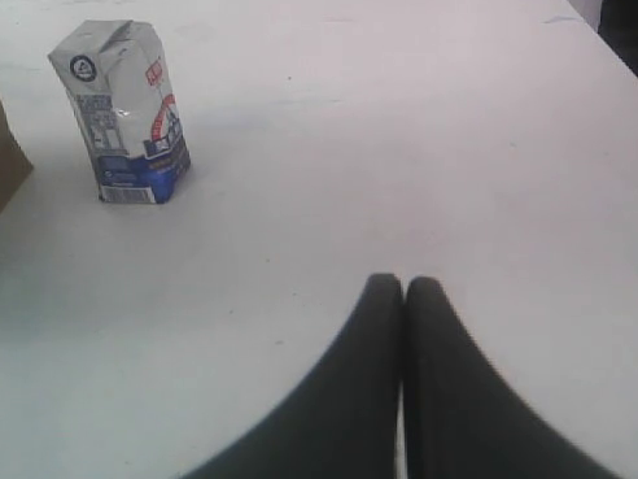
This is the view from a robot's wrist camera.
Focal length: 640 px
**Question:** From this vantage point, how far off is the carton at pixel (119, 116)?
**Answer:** ~364 mm

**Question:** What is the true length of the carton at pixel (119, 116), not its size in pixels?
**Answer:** ~113 mm

